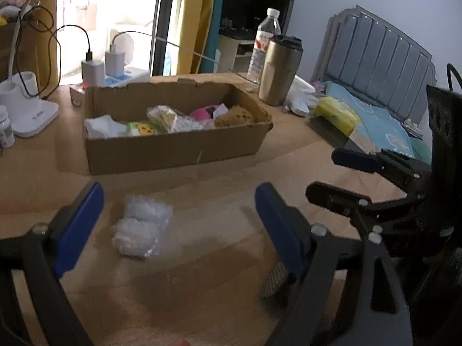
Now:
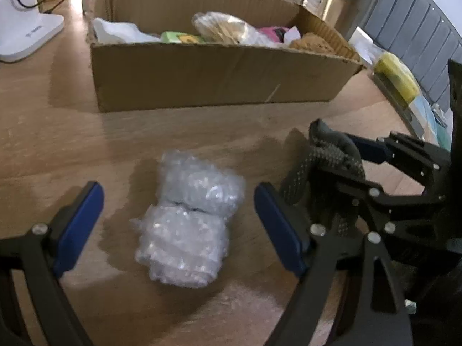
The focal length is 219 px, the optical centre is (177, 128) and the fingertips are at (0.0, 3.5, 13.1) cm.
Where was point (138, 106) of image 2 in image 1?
[113, 171]
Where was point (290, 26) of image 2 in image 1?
[219, 103]
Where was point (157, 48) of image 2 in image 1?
[120, 140]
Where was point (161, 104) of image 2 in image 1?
[127, 170]
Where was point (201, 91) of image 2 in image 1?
[150, 161]
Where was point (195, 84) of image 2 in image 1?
[145, 157]
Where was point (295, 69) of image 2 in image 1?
[210, 140]
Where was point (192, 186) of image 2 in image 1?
[140, 209]
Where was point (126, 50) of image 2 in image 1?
[104, 142]
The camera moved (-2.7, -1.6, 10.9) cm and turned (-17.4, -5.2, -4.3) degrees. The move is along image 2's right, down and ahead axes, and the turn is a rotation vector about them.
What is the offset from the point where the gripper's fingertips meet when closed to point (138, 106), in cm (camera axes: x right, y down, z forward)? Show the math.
In image 1: (113, 171)
Lens distortion: small
With the camera's turn undone = (113, 171) rotated by (17.4, 5.2, 4.3) degrees = (134, 100)
Disparity in y = 100 - 106 = -6 px, too small to triangulate
Depth by eye ≈ 16.5 cm
Right of the camera = (x - centre x) × depth / focal length = (138 - 177) × 16.5 / 219 = -2.9 cm
Down from the camera = (y - centre y) × depth / focal length = (106 - 128) × 16.5 / 219 = -1.7 cm
From the fingertips = (right, down, depth) - fingertips = (-2.9, -1.7, 16.5) - (0.0, 3.5, 13.1) = (-2.9, -5.2, 3.4) cm
Between the fingers? no
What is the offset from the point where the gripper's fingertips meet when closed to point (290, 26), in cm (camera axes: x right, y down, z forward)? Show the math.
In image 1: (219, 103)
Lens distortion: too large to triangulate
Depth by eye ≈ 25.2 cm
Right of the camera ≈ 15.8 cm
Down from the camera ≈ -14.1 cm
From the fingertips = (right, down, depth) - fingertips = (15.8, -14.1, 25.2) - (0.0, 3.5, 13.1) = (15.8, -17.6, 12.1) cm
Between the fingers? no
